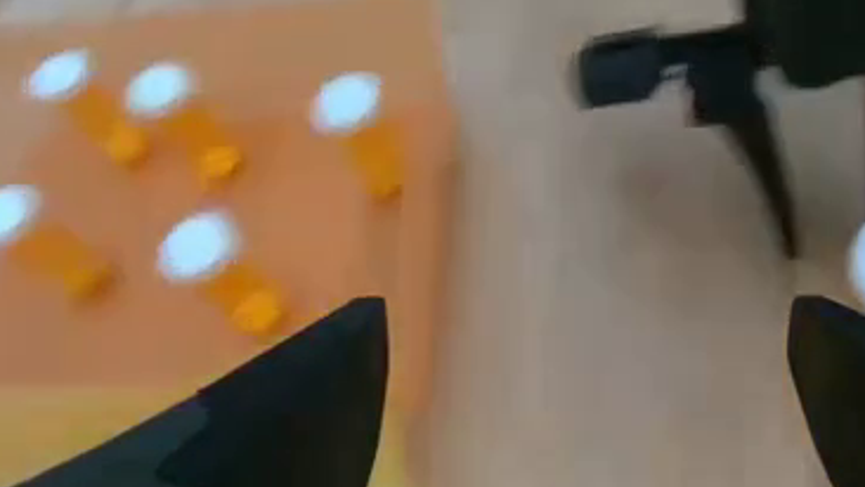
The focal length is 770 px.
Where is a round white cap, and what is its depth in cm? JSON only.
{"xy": [346, 102], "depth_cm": 30.9}
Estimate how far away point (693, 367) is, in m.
0.291
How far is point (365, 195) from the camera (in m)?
0.361
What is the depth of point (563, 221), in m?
0.336
